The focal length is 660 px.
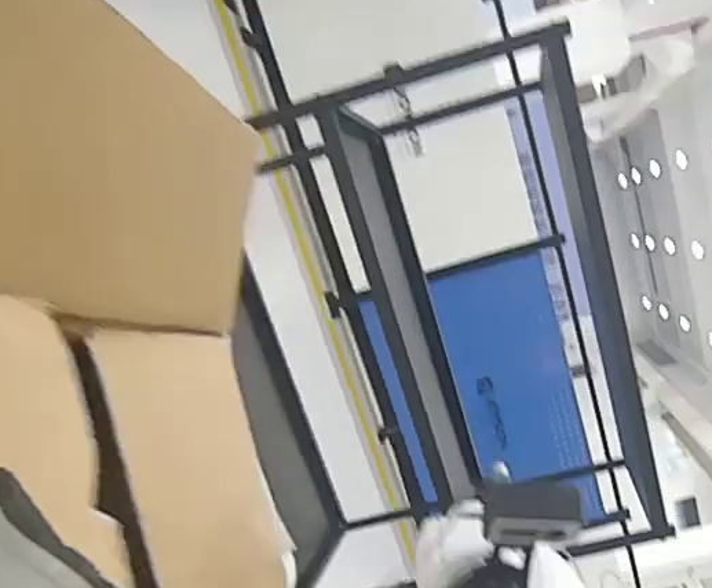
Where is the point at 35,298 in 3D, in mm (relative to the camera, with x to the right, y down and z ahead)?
(-114, 3, 269)

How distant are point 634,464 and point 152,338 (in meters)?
0.950

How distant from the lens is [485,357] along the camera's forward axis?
10.224ft

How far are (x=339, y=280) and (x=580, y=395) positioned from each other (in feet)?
4.279

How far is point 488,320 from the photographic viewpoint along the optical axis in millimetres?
3105

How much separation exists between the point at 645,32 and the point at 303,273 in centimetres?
357.7

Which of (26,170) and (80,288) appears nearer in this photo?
(26,170)

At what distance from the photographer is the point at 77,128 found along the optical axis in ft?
0.911

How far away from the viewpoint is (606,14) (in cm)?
491.1

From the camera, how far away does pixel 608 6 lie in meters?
4.902

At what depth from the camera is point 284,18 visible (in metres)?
3.235

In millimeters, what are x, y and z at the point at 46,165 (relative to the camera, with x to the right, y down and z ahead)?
(-104, -42, 264)

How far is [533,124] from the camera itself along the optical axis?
3.024 metres

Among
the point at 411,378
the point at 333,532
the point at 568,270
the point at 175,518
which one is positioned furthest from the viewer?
the point at 568,270

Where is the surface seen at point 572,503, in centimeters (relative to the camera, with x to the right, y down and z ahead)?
(13.9, 13.5, 40.5)

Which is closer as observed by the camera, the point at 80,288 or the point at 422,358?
the point at 80,288

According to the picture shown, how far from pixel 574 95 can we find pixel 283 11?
8.266 ft

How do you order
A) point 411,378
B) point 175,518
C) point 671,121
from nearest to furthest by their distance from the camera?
point 175,518 → point 411,378 → point 671,121

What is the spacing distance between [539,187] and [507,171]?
6.27 inches

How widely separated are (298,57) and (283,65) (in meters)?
0.076

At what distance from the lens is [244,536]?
341 mm

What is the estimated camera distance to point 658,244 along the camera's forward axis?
594.7 cm

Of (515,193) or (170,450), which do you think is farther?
(515,193)
